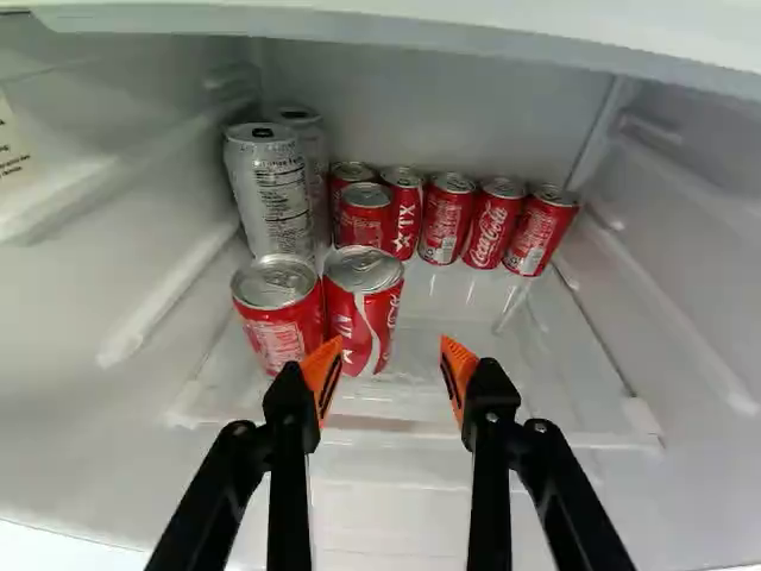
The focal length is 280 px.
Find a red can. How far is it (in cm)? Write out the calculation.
Location: (447, 211)
Opposite edges: (439, 265), (453, 173)
Apparent span = sqrt((453 - 439)^2 + (265 - 173)^2) = 93 px
Real span ≈ 11.0 cm
Distance = focal length * real span / apparent span = 280 * 11.0 / 93 = 33.1 cm
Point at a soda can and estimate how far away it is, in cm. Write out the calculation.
Location: (363, 278)
Opposite edges: (326, 307), (397, 314)
Apparent span = sqrt((397 - 326)^2 + (314 - 307)^2) = 71 px
Real span ≈ 5.5 cm
Distance = focal length * real span / apparent span = 280 * 5.5 / 71 = 21.7 cm
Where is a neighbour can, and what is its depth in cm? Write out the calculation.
Location: (497, 208)
Opposite edges: (482, 267), (505, 177)
Apparent span = sqrt((505 - 482)^2 + (267 - 177)^2) = 93 px
Real span ≈ 11.0 cm
Distance = focal length * real span / apparent span = 280 * 11.0 / 93 = 33.1 cm
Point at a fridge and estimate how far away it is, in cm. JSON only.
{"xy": [627, 106], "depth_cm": 28.2}
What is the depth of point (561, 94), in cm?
28.2
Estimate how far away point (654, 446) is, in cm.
22.2
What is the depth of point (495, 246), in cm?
34.9
